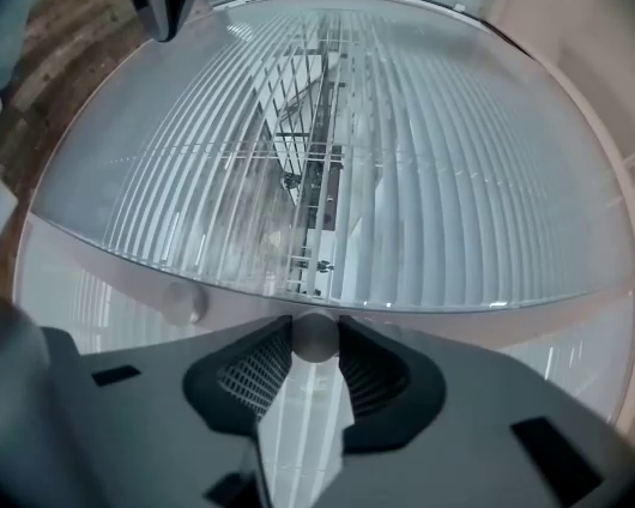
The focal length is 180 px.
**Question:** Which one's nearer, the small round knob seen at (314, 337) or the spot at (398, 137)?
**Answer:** The small round knob seen at (314, 337), I think.

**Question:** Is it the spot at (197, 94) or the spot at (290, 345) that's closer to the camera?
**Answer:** Pretty sure it's the spot at (290, 345).

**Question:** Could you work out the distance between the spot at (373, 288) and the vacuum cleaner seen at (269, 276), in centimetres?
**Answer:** I'd need a view that shows the vacuum cleaner, and this one doesn't.

